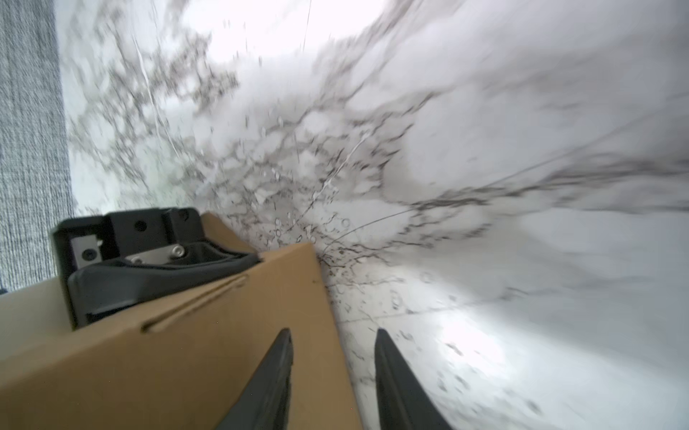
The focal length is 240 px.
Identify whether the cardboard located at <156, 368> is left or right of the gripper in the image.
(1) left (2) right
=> 1
